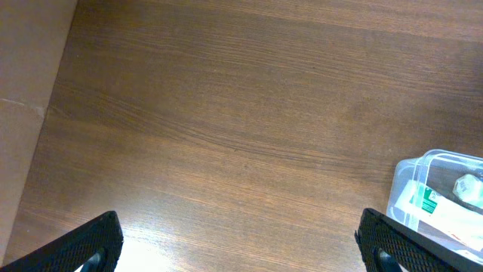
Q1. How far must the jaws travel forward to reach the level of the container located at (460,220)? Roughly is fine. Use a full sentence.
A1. In the gripper's forward direction, the gap from the tips to the container located at (460,220) measures 20 cm.

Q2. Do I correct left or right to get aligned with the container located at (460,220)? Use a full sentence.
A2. To center on the container located at (460,220), the arm must translate right.

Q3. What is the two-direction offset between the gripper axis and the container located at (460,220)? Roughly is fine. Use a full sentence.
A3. The sideways and vertical offset from the gripper's axis to the container located at (460,220) is 33 cm right and 20 cm down.

